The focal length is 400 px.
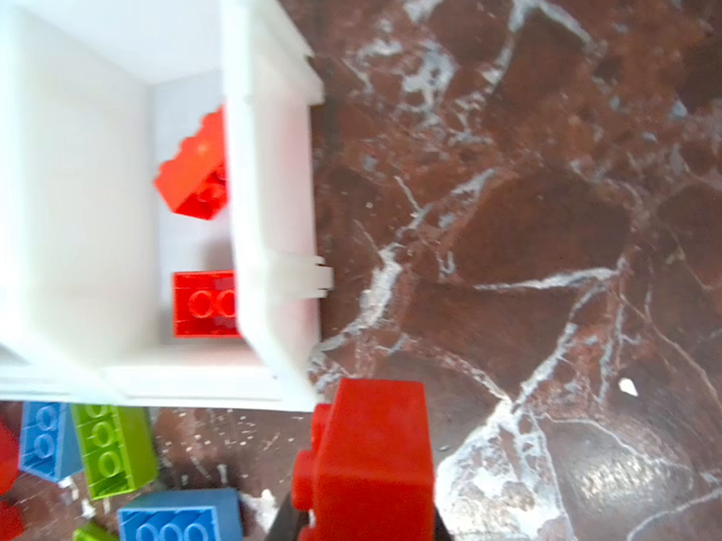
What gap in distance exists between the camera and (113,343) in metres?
0.20

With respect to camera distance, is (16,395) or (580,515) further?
(16,395)

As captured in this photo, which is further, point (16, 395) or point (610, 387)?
point (16, 395)

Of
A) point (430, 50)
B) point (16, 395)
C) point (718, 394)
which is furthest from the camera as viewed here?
point (16, 395)

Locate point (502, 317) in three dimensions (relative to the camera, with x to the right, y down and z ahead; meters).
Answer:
(0.065, 0.021, 0.186)

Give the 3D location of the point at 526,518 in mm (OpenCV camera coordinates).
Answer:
(75, 105, 181)

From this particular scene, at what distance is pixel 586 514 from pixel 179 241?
0.24m

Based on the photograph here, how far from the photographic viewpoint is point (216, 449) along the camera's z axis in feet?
0.74

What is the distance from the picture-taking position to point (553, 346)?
0.18 meters

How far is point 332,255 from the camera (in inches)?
8.25

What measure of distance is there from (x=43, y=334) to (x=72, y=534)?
17.4 centimetres

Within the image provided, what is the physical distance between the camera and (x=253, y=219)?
5.29 inches

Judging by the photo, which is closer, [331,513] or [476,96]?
[331,513]

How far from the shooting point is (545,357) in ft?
0.59

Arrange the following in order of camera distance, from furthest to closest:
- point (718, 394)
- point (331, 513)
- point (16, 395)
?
point (16, 395), point (718, 394), point (331, 513)

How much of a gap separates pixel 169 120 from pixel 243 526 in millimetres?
222

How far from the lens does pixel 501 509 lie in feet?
0.60

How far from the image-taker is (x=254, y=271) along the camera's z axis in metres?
0.13

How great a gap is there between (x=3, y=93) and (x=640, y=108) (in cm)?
26.7

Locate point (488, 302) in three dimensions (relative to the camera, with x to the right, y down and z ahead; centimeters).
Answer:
(5.9, 1.4, 18.8)

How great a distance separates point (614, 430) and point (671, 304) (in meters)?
0.06

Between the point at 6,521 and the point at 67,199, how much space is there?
0.752 feet

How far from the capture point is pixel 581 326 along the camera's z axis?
177 mm
